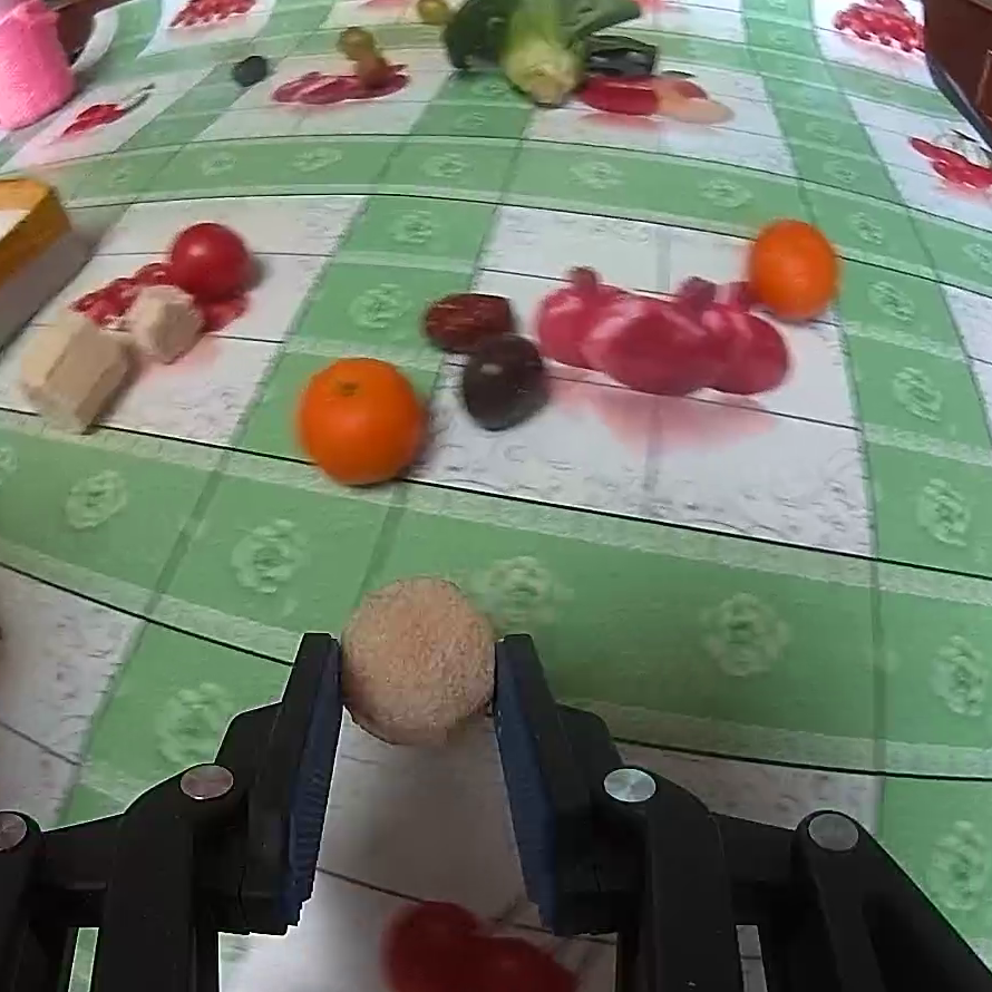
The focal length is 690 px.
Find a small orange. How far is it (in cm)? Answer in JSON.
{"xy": [360, 419], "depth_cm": 17.4}
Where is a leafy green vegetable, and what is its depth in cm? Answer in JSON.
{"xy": [527, 21], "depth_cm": 30.7}
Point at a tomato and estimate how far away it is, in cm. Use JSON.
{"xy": [205, 263], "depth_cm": 23.6}
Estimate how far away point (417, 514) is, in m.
0.186
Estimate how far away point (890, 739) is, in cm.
12.7
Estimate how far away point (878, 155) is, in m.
0.272
